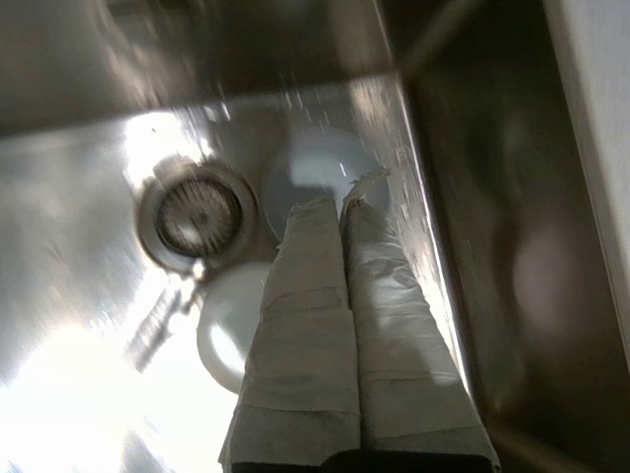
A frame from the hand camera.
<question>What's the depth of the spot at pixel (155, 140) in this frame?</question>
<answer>480 mm.</answer>
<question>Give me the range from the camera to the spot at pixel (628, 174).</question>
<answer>299 mm.</answer>
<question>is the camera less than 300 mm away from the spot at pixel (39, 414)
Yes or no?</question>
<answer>No.</answer>
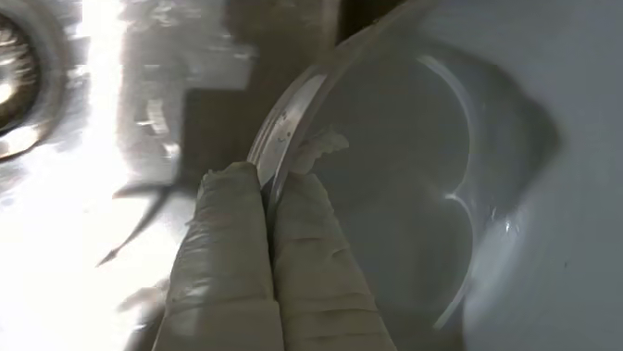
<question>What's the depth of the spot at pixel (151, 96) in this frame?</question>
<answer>393 mm.</answer>
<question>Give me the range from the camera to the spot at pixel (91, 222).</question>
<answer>384 mm.</answer>
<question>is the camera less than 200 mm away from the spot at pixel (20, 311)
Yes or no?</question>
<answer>No.</answer>
